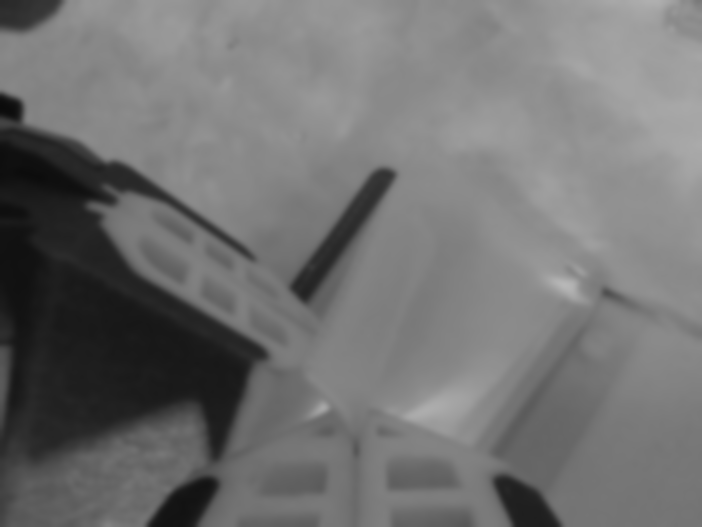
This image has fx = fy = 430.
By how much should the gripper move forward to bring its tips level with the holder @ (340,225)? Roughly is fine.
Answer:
65 millimeters
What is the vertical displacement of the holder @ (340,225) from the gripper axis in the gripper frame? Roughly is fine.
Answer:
up 23 millimeters
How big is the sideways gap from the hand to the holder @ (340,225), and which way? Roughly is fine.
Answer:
left 4 millimeters
